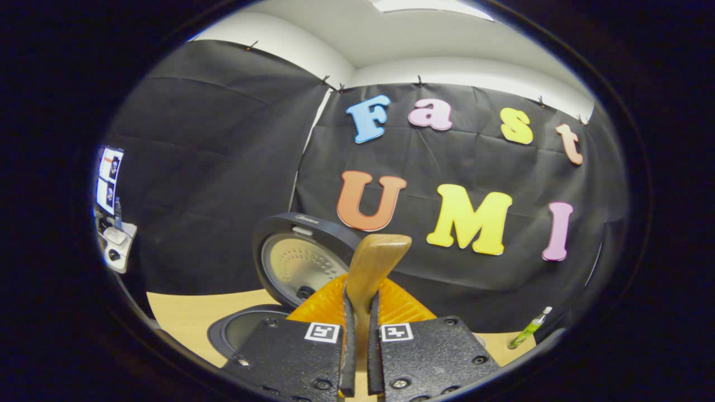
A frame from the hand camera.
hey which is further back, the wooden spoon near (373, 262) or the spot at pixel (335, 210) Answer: Probably the spot at pixel (335, 210).
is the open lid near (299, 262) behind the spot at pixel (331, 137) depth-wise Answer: No
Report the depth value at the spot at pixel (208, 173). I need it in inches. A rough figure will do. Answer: Approximately 24 inches.
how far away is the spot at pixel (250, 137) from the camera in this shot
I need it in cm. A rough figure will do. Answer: Close to 72 centimeters.
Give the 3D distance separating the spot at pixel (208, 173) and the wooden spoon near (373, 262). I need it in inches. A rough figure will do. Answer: 35 inches or so.
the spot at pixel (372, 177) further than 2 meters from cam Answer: No
